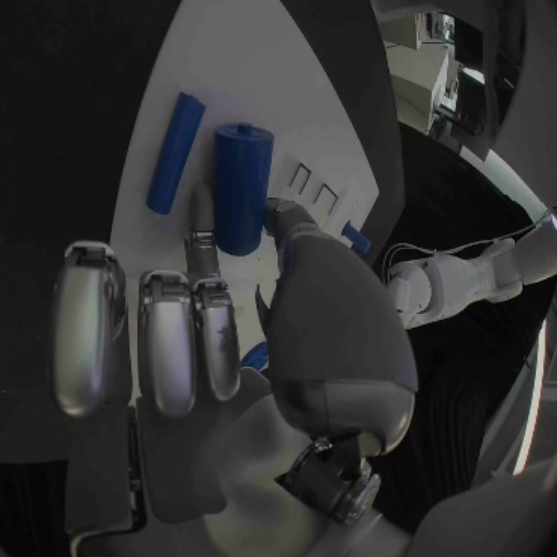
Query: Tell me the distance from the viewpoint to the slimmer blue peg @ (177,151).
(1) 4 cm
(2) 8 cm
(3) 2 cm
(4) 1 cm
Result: 2
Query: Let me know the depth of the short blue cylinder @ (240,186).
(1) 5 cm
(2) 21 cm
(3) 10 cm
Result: 3
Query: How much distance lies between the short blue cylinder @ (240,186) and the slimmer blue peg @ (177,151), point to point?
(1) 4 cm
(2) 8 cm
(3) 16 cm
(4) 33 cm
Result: 1
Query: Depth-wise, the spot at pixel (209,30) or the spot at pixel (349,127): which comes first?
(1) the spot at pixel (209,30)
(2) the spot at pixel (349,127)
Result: 1
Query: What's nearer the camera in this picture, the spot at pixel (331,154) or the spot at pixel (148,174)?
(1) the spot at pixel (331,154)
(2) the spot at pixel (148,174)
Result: 2
